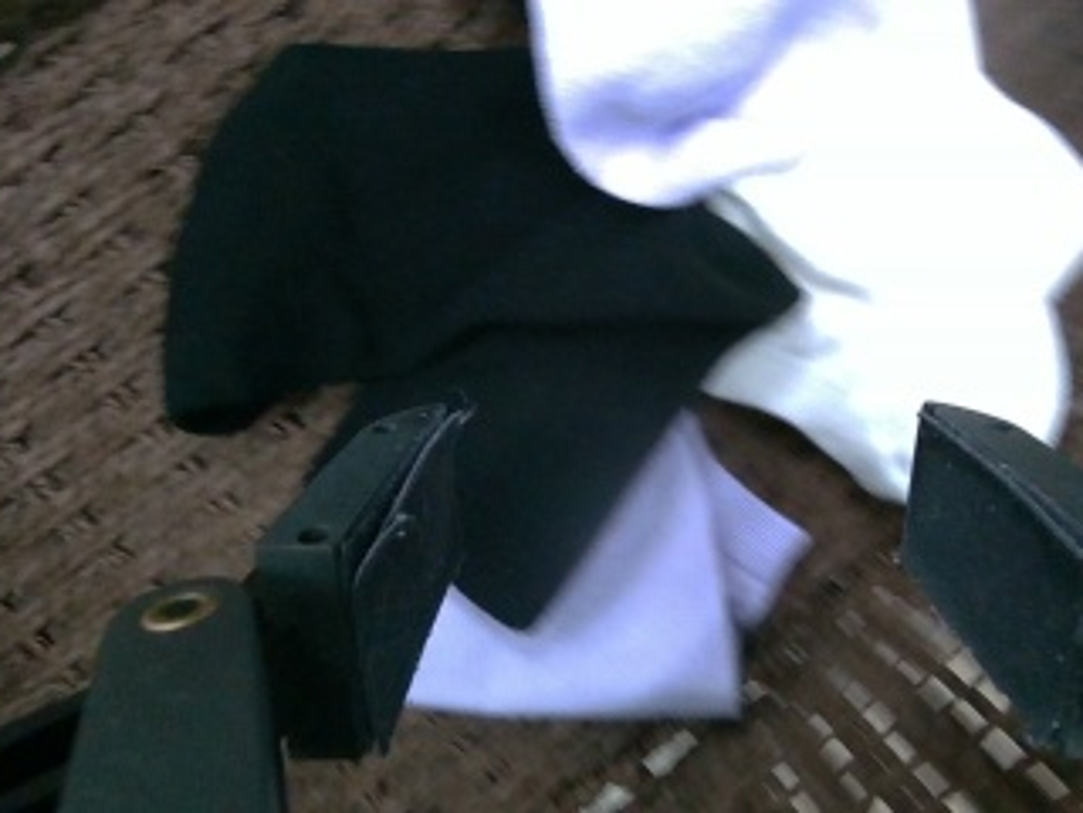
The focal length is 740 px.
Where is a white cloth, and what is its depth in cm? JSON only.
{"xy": [624, 652], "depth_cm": 17.7}
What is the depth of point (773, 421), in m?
0.202
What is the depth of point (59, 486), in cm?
18.3
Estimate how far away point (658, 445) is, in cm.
17.8
